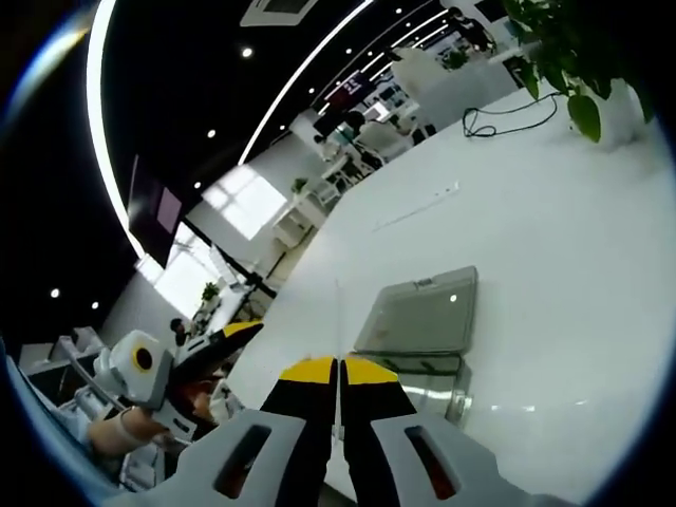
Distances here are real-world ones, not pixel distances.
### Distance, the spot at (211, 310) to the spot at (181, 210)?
about 2.49 metres

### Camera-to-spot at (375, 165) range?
about 3.84 metres

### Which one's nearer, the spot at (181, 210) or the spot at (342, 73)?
the spot at (181, 210)

